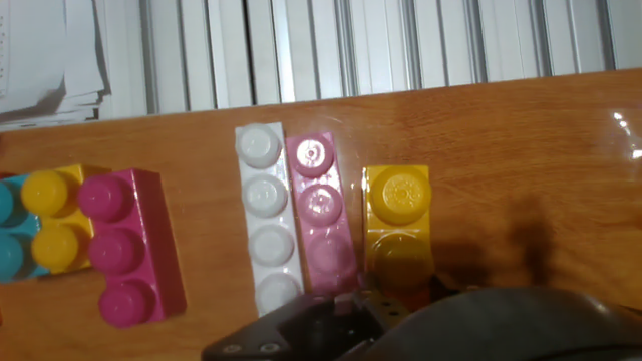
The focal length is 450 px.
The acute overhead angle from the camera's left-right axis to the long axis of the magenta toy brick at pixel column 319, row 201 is 80 deg.
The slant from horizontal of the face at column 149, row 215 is 86 deg.
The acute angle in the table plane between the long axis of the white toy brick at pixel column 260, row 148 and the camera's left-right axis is 82 deg.
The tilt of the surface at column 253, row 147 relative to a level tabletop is 6 deg.
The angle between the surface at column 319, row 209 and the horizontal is 5 deg.
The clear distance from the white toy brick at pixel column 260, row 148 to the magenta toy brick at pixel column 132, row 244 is 1.9 inches.
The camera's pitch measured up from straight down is 4 deg.
